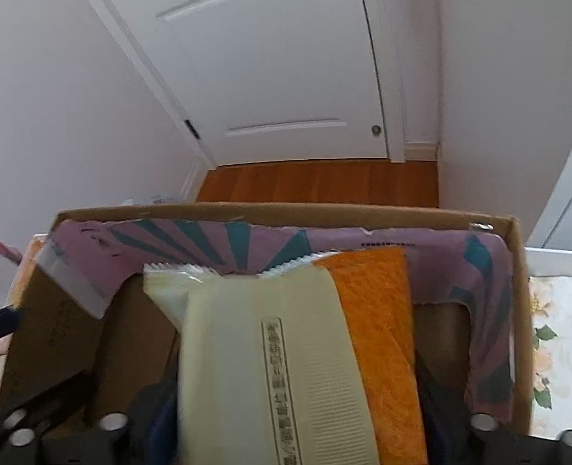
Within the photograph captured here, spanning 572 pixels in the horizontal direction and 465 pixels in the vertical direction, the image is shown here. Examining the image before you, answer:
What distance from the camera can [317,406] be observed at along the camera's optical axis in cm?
8.0

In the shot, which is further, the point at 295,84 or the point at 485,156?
the point at 295,84

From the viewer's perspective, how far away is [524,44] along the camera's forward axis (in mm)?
186

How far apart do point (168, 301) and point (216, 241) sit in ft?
0.291

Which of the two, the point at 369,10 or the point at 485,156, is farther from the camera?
the point at 369,10

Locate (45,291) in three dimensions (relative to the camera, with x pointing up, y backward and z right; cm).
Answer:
(-4.2, -22.0, -19.4)

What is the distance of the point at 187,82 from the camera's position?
3.646 ft

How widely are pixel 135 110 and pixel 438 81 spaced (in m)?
1.027

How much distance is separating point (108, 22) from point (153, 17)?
17.3 cm

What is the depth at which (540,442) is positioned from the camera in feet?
0.190

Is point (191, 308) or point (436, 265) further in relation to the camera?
point (436, 265)

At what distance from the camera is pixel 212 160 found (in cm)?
148.8

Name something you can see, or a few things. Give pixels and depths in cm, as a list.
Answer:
- snack packet (289,403): 8.1 cm
- white door (274,34): 89.3 cm
- open cardboard box (519,331): 10.1 cm

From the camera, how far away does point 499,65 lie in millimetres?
270

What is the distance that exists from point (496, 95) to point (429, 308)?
0.265m

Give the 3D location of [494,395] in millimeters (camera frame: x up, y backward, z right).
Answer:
(-68, -112, 89)

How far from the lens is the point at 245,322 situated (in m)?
0.097

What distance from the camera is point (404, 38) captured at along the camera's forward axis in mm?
809
